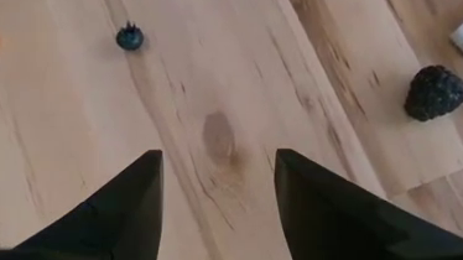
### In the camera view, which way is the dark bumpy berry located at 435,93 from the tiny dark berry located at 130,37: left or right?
right

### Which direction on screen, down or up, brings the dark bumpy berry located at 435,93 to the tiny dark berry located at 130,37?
up

